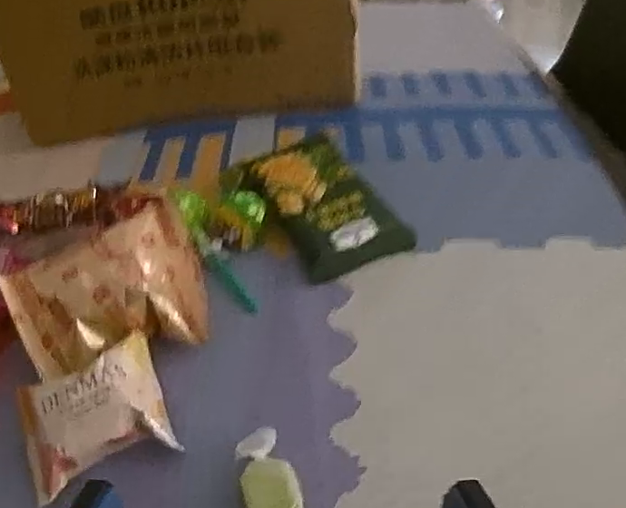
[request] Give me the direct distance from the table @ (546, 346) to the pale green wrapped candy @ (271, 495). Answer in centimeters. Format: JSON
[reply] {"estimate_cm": 12}
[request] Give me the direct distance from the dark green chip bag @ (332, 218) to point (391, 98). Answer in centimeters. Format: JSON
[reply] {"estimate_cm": 15}
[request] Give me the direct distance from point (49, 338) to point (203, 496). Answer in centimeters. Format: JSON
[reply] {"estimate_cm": 9}
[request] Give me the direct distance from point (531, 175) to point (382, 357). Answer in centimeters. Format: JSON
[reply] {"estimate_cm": 15}
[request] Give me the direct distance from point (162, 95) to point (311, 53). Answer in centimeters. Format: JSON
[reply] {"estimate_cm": 10}
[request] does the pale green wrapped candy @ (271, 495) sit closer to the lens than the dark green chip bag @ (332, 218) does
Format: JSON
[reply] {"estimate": true}
